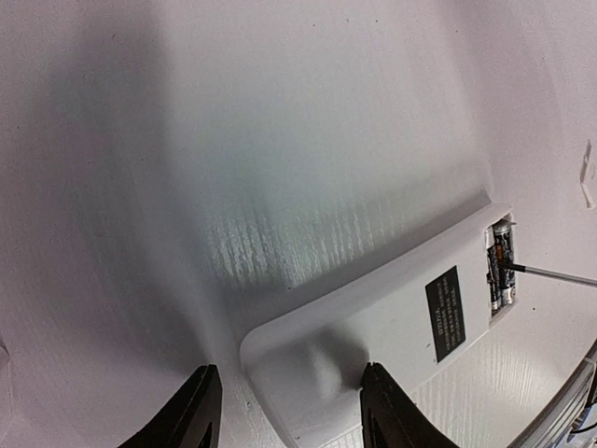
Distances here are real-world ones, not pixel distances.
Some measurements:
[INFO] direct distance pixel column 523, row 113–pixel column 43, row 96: 8.7 inches
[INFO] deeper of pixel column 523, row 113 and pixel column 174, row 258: pixel column 523, row 113
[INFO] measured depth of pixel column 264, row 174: 3.8 inches
